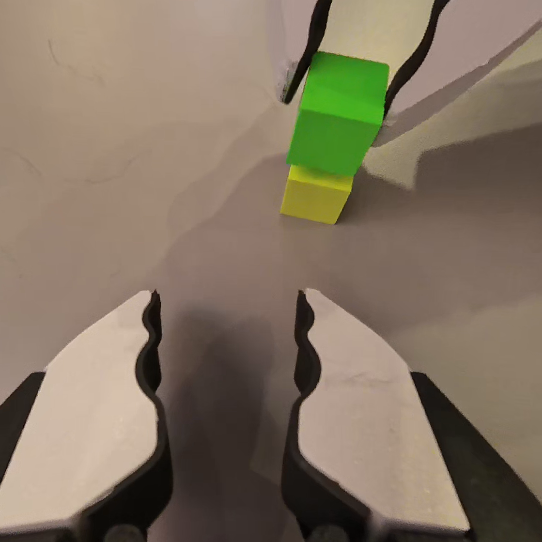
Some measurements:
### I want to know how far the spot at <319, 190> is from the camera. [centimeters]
16.4 cm

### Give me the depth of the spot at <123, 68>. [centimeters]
20.8 cm

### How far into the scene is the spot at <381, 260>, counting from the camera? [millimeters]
179 mm

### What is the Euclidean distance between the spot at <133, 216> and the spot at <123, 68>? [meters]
0.086 m

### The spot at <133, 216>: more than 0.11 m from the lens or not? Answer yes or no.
yes

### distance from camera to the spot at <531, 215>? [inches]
7.8 in

